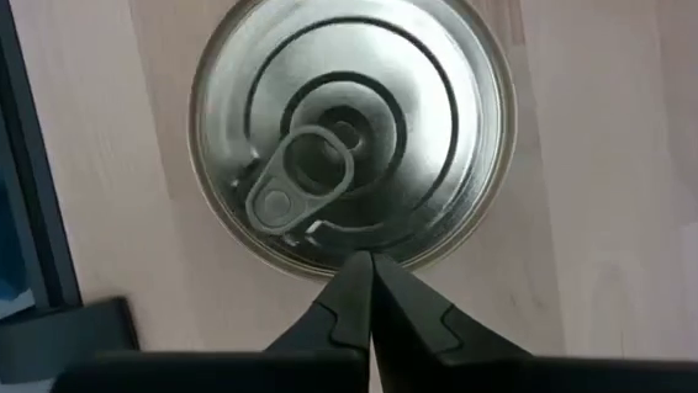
Input: Checking: how far is the silver pull-tab tin at (x=353, y=123) from the spot at pixel (x=492, y=269), in millimetres? A rough figure will do. Leave out the unit.
Output: 75
Input: I'd like the distance from the camera to the spot at pixel (x=570, y=290). In millimetres, please. A rough figure will do. Leave out the unit.
Output: 151
Input: How far is the spot at pixel (x=581, y=76) to the spot at pixel (x=79, y=239), in millimetres? A rough figure will do. Leave out the unit.
Output: 197
Input: Depth estimate for the spot at pixel (x=238, y=128), please. In millimetres, please. A rough figure will do. Leave out the unit.
Output: 137
Input: Compute the depth of the silver pull-tab tin at (x=353, y=123) in camera coordinates. In millimetres, please. A rough figure will do. Leave out the unit.
Output: 138
Input: Give the depth of the spot at pixel (x=661, y=218) relative to the camera. In millimetres, please. A rough figure will do. Leave out the unit.
Output: 148
Input: What distance separates the spot at pixel (x=581, y=76) from the camera, in millimetres? A rough figure will do. Leave out the unit.
Output: 142
Input: what is distance between the spot at pixel (x=463, y=255) and the spot at pixel (x=570, y=290)
In millimetres, please. A rough figure will do. Leave out the unit.
Output: 43
